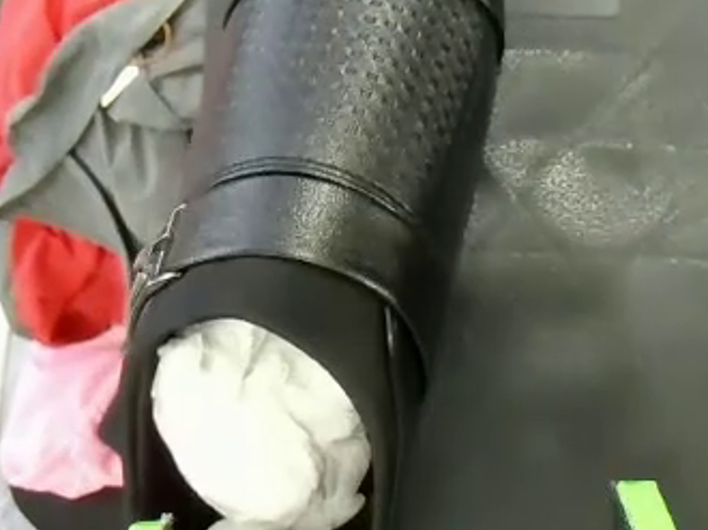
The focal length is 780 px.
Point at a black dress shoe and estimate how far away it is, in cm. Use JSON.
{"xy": [316, 230], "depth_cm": 16.9}
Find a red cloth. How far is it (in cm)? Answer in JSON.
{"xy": [67, 280], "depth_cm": 69.9}
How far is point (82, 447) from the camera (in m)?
0.852
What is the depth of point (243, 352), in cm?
19.6
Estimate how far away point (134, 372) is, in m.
0.186
